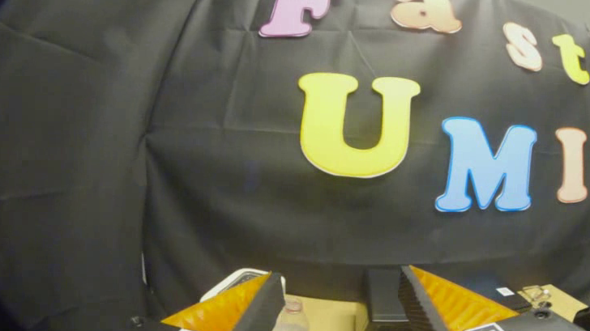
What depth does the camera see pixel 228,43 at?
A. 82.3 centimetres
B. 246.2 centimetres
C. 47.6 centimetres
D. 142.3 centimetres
A.
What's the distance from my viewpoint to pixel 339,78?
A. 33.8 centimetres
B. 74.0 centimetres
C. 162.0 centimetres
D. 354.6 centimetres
B.
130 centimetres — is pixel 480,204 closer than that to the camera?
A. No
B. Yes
B.
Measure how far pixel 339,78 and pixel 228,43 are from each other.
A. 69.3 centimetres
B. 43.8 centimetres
B.
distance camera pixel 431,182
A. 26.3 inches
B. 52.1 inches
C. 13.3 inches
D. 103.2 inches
A.
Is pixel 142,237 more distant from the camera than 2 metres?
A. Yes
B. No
B.
